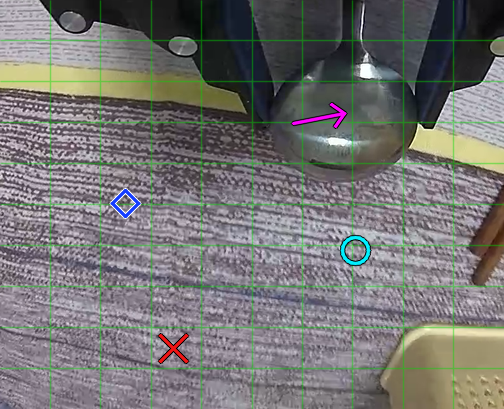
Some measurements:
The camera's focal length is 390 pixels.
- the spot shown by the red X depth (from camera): 20.9 centimeters
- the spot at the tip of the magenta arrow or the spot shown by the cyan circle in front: the spot at the tip of the magenta arrow
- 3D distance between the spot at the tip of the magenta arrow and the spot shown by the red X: 16.8 centimeters
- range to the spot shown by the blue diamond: 16.1 centimeters
